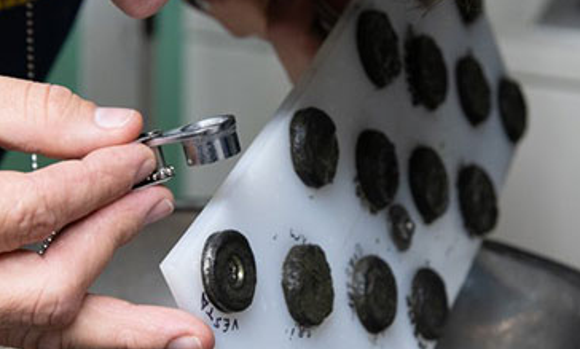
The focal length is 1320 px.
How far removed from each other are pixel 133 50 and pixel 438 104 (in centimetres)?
76

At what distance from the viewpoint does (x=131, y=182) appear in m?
0.52

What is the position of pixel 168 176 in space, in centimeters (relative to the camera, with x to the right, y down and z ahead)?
(-5, 0, 54)

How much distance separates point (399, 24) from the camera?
2.47 ft

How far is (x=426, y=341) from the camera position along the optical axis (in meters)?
0.70

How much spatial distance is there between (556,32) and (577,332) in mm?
598

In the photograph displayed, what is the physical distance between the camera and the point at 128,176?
1.69 feet

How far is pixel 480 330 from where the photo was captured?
77 cm

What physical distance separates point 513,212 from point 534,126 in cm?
10

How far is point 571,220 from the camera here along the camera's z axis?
4.28ft

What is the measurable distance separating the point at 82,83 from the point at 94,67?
0.03m

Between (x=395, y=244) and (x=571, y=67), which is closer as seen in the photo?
(x=395, y=244)

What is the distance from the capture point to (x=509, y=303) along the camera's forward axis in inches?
30.0

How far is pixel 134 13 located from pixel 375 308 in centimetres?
19

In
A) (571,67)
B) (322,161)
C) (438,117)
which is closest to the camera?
(322,161)

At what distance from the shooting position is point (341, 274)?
2.11 ft

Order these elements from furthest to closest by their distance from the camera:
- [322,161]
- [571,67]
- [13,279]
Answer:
[571,67]
[322,161]
[13,279]

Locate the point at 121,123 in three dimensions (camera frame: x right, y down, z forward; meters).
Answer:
(-0.07, -0.02, 0.52)

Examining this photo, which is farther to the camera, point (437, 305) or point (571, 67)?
point (571, 67)

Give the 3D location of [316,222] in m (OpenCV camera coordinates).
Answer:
(0.01, 0.02, 0.63)

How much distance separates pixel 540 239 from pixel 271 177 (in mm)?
774

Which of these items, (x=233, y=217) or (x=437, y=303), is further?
(x=437, y=303)

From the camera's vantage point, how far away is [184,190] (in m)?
1.54
